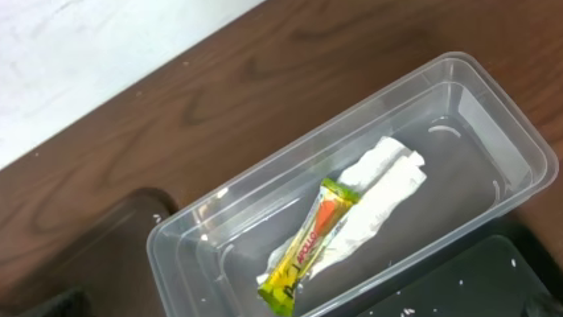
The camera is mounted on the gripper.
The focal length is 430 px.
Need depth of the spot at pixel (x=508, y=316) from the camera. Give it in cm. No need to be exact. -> 36 cm
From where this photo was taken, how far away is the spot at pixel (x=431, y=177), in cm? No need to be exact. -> 42 cm
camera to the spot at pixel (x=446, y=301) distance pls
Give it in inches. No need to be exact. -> 15 in
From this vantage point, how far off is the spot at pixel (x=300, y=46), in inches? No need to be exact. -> 20 in
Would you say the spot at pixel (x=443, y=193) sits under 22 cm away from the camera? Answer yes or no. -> no
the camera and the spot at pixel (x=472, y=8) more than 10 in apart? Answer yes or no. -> yes
